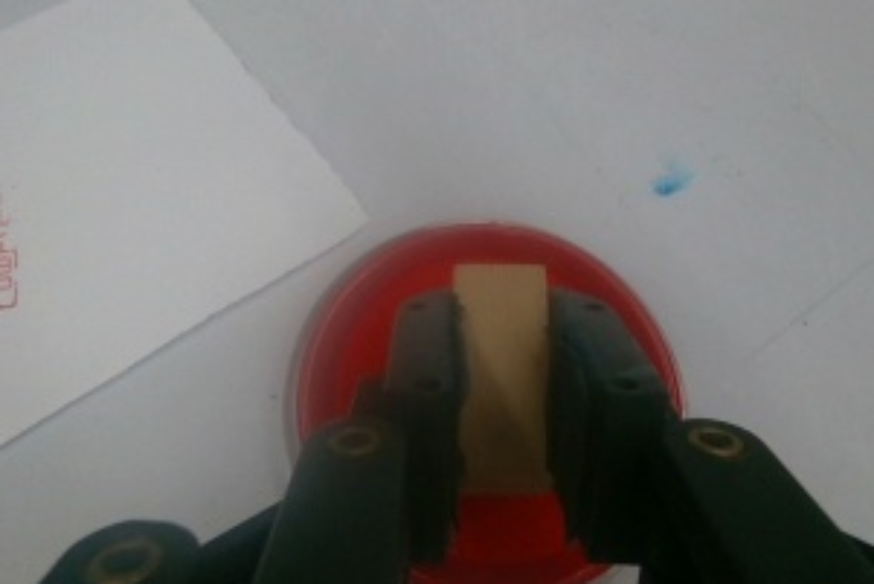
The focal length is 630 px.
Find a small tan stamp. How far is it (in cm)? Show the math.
Location: (500, 367)
Opposite edges: (500, 264), (506, 494)
Size in pixels = √((506 − 500)² + (494 − 264)²) = 230 px
Real size ≈ 3.6 cm
Depth = focal length × real size / size in pixels = 630 × 3.6 / 230 = 9.9 cm
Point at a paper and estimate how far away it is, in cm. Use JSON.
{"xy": [82, 222], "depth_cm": 14.2}
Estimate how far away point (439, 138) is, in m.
0.16
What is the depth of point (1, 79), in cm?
15.4
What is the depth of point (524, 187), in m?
0.16
